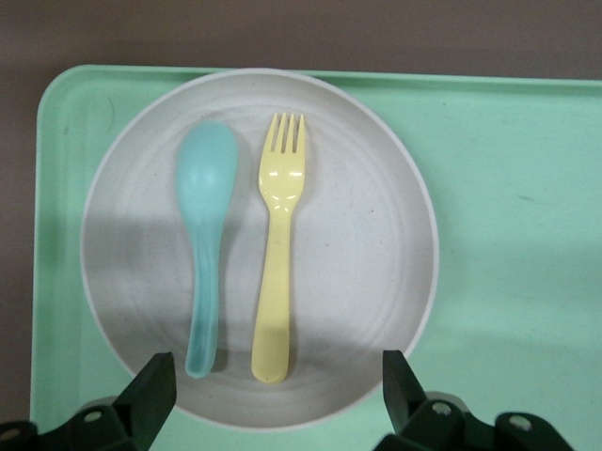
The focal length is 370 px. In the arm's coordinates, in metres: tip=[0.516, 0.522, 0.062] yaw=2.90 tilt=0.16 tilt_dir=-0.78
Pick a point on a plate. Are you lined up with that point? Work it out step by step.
Plate: at (364, 248)
Spot straight below the gripper: (296, 324)
Offset right in the image ≈ 0.040 m
Offset up in the image ≈ 0.045 m
Image right, in the arm's axes = (cos(yaw), sin(yaw)) = (cos(2.90), sin(2.90)) = (-0.971, 0.239)
Image up, in the arm's axes = (-sin(yaw), cos(yaw)) = (-0.239, -0.971)
Move = offset right × image right + offset up × image up = 0.040 × (-0.971, 0.239) + 0.045 × (-0.239, -0.971) = (-0.050, -0.034) m
Target = tip + move = (0.516, 0.522) + (-0.050, -0.034) = (0.466, 0.488) m
Distance to move = √((-0.050)² + (-0.034)²) = 0.060 m
Lined up (within 0.02 m)? 0.060 ≥ 0.02, so no
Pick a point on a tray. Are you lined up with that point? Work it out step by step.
Tray: at (504, 149)
Spot straight below the gripper: (296, 324)
Offset right in the image ≈ 0.119 m
Offset up in the image ≈ 0.099 m
Image right, in the arm's axes = (cos(yaw), sin(yaw)) = (cos(2.90), sin(2.90)) = (-0.971, 0.239)
Image up, in the arm's axes = (-sin(yaw), cos(yaw)) = (-0.239, -0.971)
Move = offset right × image right + offset up × image up = 0.119 × (-0.971, 0.239) + 0.099 × (-0.239, -0.971) = (-0.139, -0.068) m
Target = tip + move = (0.516, 0.522) + (-0.139, -0.068) = (0.377, 0.454) m
Distance to move = √((-0.139)² + (-0.068)²) = 0.155 m
Lined up (within 0.02 m)? 0.155 ≥ 0.02, so no
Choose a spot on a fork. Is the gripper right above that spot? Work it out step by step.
Fork: at (283, 160)
Spot straight below the gripper: (296, 324)
Offset right in the image ≈ -0.004 m
Offset up in the image ≈ 0.095 m
Image right, in the arm's axes = (cos(yaw), sin(yaw)) = (cos(2.90), sin(2.90)) = (-0.971, 0.239)
Image up, in the arm's axes = (-sin(yaw), cos(yaw)) = (-0.239, -0.971)
Move = offset right × image right + offset up × image up = -0.004 × (-0.971, 0.239) + 0.095 × (-0.239, -0.971) = (-0.019, -0.093) m
Target = tip + move = (0.516, 0.522) + (-0.019, -0.093) = (0.497, 0.429) m
Distance to move = √((-0.019)² + (-0.093)²) = 0.095 m
Lined up (within 0.02 m)? 0.095 ≥ 0.02, so no
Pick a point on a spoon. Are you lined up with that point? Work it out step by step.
Spoon: at (208, 157)
Spot straight below the gripper: (296, 324)
Offset right in the image ≈ -0.042 m
Offset up in the image ≈ 0.096 m
Image right, in the arm's axes = (cos(yaw), sin(yaw)) = (cos(2.90), sin(2.90)) = (-0.971, 0.239)
Image up, in the arm's axes = (-sin(yaw), cos(yaw)) = (-0.239, -0.971)
Move = offset right × image right + offset up × image up = -0.042 × (-0.971, 0.239) + 0.096 × (-0.239, -0.971) = (0.018, -0.103) m
Target = tip + move = (0.516, 0.522) + (0.018, -0.103) = (0.534, 0.419) m
Distance to move = √(0.018² + (-0.103)²) = 0.105 m
Lined up (within 0.02 m)? 0.105 ≥ 0.02, so no
